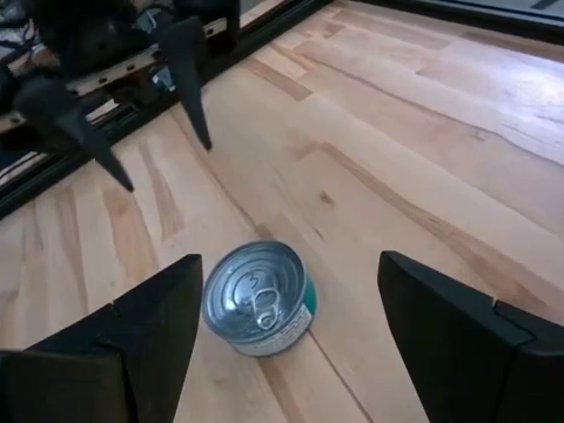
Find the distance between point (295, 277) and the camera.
~28.5 centimeters.
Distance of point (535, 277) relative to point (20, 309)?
~49.8 centimeters.
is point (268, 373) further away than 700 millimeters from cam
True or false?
False.
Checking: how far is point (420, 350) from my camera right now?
~8.7 centimeters.
